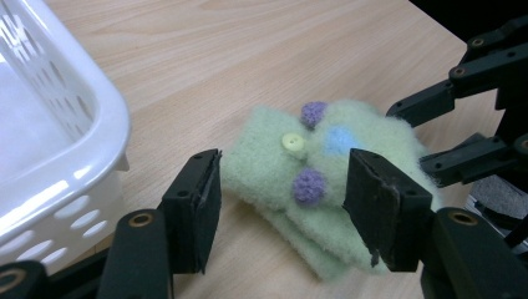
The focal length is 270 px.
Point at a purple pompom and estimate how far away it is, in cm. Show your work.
Position in the image: (309, 182)
Endpoints: (308, 168), (308, 206)
Size in the image = 206 - 168 = 38 px
True size ≈ 1.8 cm
Distance = focal length * true size / size in the image = 270 * 1.8 / 38 = 12.8 cm
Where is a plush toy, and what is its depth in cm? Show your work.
Position in the image: (284, 163)
Endpoints: (280, 233), (387, 118)
Size in the image = sqrt((387 - 280)^2 + (233 - 118)^2) = 157 px
True size ≈ 8.4 cm
Distance = focal length * true size / size in the image = 270 * 8.4 / 157 = 14.4 cm
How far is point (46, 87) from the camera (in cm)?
11.3
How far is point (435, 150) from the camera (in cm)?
21.9
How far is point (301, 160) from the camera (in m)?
0.135
